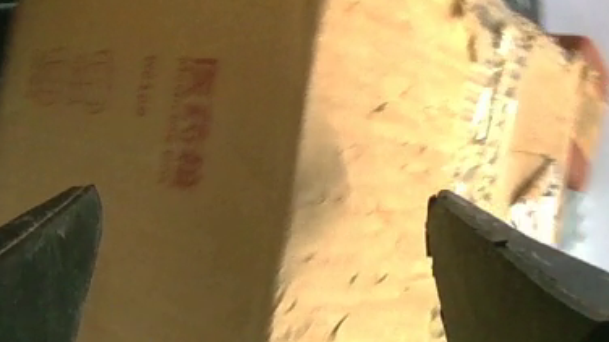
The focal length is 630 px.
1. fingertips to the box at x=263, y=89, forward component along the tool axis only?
0.028 metres from the fingertips.
